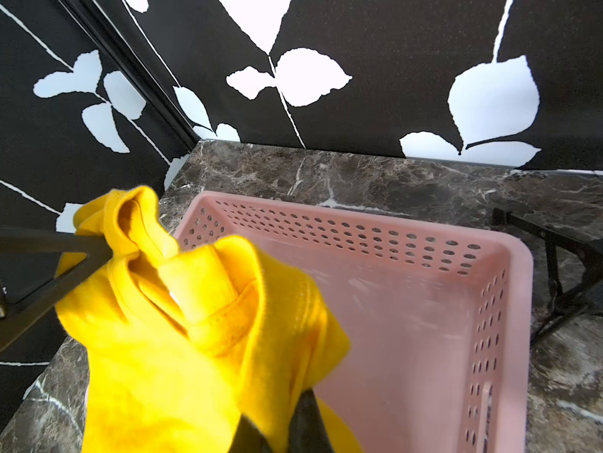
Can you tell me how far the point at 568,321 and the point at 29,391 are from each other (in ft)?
2.283

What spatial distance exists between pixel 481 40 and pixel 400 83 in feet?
0.253

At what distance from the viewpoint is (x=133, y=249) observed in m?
0.157

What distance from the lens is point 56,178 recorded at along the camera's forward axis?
0.383m

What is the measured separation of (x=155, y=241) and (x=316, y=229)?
175 mm

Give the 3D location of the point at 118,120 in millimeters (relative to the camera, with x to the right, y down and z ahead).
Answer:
(-339, -182, 440)

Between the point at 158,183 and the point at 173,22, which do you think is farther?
the point at 158,183

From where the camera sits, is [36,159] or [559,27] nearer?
[559,27]

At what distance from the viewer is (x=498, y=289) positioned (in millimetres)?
199

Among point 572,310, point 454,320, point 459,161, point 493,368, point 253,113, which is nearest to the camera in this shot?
point 493,368

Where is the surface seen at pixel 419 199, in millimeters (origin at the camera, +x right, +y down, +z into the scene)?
(139, -30, 323)

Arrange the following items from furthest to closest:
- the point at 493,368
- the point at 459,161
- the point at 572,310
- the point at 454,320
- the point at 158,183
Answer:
the point at 158,183, the point at 459,161, the point at 454,320, the point at 572,310, the point at 493,368

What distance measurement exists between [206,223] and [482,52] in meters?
0.329

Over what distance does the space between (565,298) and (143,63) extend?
0.654 meters

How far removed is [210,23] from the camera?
1.104 ft

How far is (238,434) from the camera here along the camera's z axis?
0.200ft

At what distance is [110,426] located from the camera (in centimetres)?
15.3

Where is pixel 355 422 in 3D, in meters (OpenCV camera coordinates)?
(0.048, 0.166, 0.234)

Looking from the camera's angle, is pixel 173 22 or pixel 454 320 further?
pixel 173 22

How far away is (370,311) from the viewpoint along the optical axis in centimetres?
27.5

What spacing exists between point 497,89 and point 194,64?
0.409 meters

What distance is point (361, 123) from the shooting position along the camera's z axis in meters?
0.367

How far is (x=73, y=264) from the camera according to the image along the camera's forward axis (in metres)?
0.150
